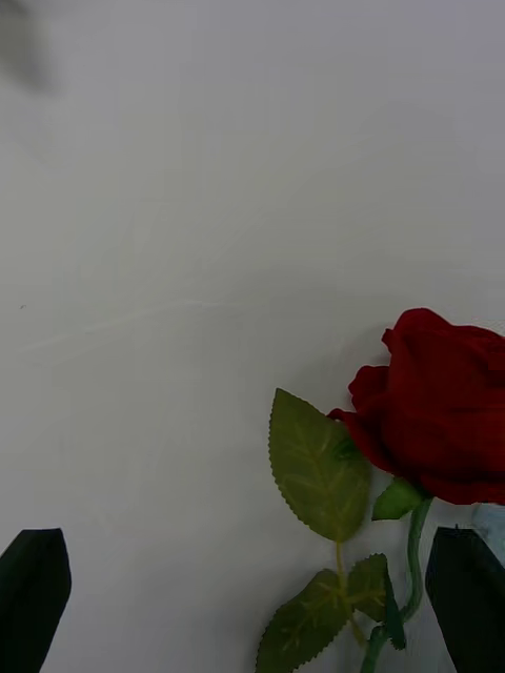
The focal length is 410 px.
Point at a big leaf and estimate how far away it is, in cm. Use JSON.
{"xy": [318, 468], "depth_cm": 19.1}
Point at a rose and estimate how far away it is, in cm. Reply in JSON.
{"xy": [439, 410], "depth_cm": 13.9}
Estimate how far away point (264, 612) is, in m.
0.19
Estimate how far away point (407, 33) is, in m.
0.22
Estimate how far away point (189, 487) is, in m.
0.19
